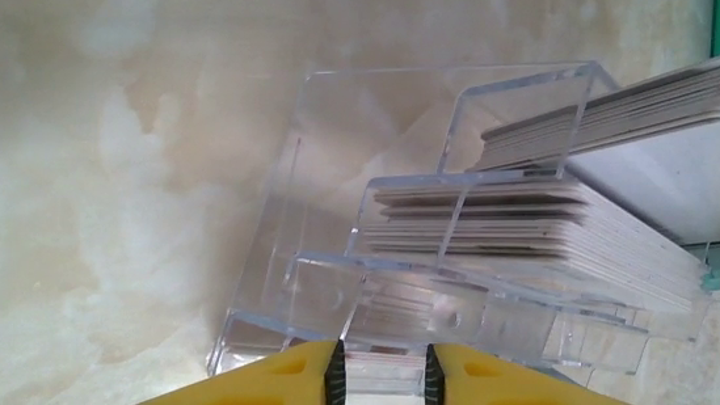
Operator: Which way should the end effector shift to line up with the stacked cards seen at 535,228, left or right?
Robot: Right
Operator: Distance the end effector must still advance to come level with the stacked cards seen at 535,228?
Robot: 0.6 inches
